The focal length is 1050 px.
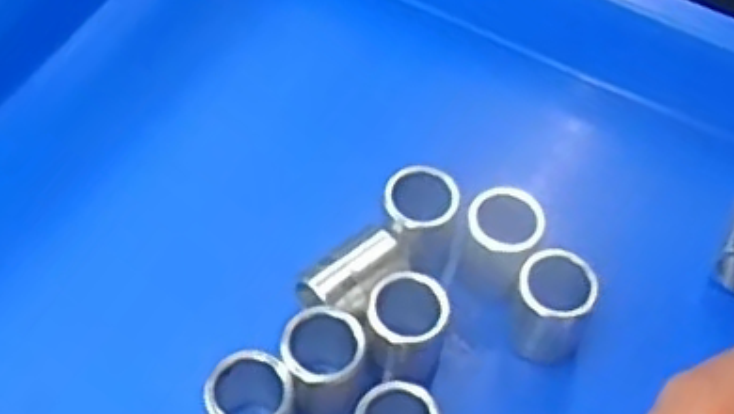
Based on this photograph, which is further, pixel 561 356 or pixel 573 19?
pixel 573 19

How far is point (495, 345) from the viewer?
323 mm

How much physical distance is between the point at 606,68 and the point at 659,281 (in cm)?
8.4

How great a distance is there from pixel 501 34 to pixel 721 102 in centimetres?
8.4

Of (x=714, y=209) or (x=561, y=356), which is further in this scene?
(x=714, y=209)

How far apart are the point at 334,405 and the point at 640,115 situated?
6.39 inches

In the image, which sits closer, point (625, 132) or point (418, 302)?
point (418, 302)

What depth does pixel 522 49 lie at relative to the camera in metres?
0.39

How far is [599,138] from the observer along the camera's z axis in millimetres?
374

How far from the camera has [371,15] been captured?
40.8 cm

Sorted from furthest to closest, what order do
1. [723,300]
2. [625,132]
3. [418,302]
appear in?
1. [625,132]
2. [723,300]
3. [418,302]

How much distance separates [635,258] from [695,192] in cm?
3.6

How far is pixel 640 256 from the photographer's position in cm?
35.0

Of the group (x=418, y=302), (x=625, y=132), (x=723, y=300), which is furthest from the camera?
(x=625, y=132)

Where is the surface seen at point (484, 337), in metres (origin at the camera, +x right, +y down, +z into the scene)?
(0.036, 0.040, 0.324)

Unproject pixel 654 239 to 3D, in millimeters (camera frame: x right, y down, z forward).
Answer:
(97, 11, 354)

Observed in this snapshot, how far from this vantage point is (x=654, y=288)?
0.34m

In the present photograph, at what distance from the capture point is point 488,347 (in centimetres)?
32.2

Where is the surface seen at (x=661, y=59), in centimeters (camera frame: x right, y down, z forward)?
(10.6, -5.3, 37.4)

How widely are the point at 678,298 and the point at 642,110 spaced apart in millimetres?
77

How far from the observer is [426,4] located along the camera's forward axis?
0.40m

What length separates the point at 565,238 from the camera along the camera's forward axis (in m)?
0.35

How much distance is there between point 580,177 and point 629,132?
0.102 feet
